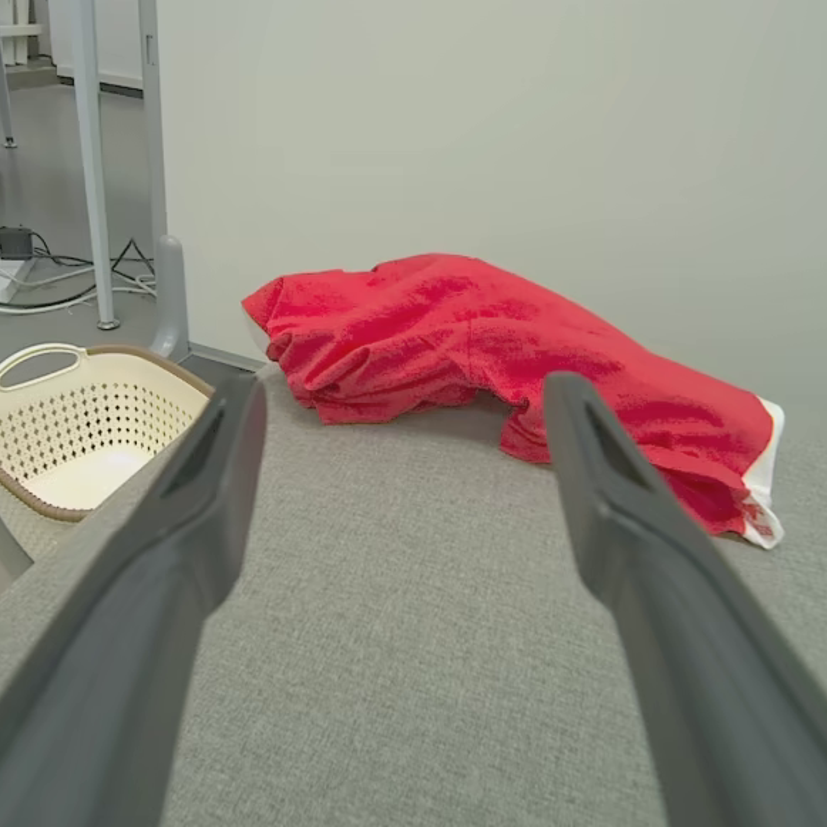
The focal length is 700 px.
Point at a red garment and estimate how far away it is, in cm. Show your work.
Position in the image: (424, 330)
Opposite edges: (246, 298), (773, 446)
Apparent size = sqrt((773 - 246)**2 + (446 - 298)**2) = 547 px
True size ~ 31.7 cm
Distance from the camera = focal length * true size / apparent size = 700 * 31.7 / 547 = 40.6 cm
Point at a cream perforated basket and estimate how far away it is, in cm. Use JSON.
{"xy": [63, 430], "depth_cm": 90.4}
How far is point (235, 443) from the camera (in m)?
0.089
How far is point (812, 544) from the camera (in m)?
0.338
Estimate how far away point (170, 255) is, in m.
1.014
